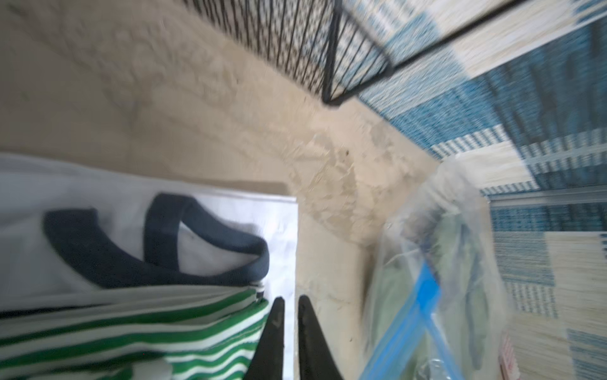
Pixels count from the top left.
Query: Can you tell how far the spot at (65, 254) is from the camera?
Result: 9.6 cm
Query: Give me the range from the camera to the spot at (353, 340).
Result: 21.7 cm
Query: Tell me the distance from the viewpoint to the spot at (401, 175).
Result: 33.9 cm
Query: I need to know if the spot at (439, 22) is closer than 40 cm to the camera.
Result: Yep
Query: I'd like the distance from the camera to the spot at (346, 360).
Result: 20.7 cm
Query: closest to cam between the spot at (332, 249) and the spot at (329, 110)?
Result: The spot at (332, 249)
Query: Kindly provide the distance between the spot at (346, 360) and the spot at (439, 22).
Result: 32.4 cm
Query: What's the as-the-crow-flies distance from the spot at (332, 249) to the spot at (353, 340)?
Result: 9.0 cm
